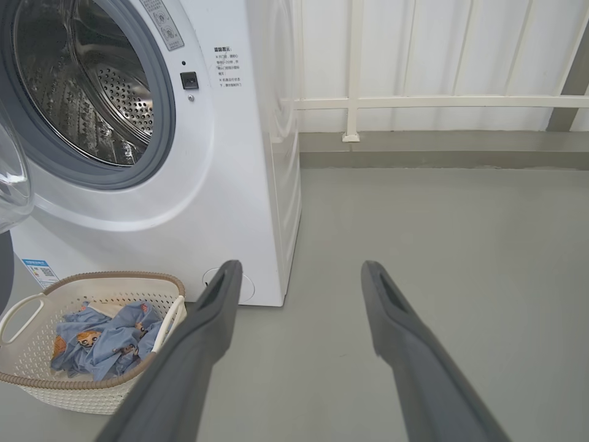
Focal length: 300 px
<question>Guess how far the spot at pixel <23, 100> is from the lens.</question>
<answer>48.8 centimetres</answer>
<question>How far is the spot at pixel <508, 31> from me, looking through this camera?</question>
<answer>99.3 centimetres</answer>
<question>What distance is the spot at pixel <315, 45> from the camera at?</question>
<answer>108.5 centimetres</answer>
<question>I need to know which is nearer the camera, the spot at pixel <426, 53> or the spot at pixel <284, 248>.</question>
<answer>The spot at pixel <284, 248></answer>
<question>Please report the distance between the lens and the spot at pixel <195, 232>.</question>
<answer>53.6 centimetres</answer>
